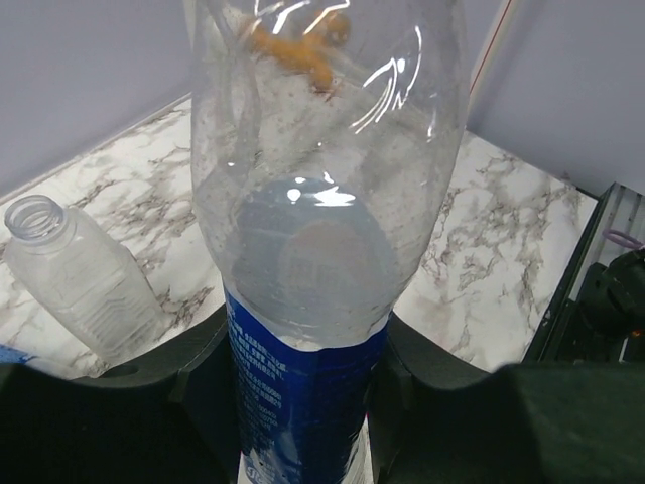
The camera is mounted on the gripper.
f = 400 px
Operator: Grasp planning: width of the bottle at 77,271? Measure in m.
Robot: 0.078 m.
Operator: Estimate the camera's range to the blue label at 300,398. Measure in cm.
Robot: 6.3 cm.
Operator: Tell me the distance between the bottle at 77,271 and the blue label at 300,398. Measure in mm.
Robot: 338 mm.
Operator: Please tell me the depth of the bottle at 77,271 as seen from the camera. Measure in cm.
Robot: 33.0 cm.
